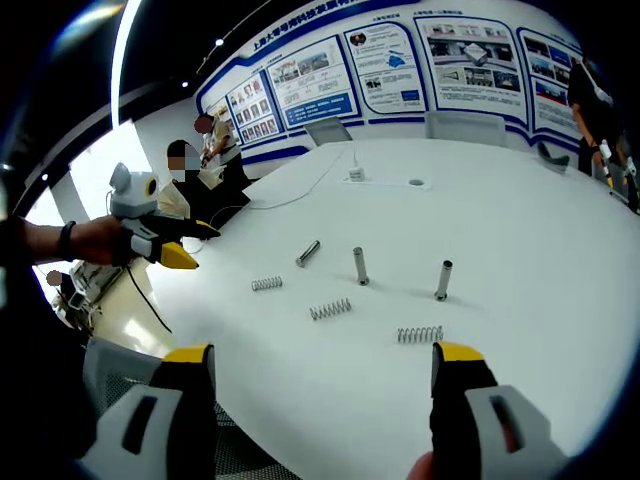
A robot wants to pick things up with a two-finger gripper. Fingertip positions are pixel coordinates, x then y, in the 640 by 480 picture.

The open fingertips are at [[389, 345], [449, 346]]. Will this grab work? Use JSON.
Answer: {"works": false, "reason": "misses"}

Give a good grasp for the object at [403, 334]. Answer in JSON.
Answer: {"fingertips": [[389, 332], [451, 332]]}

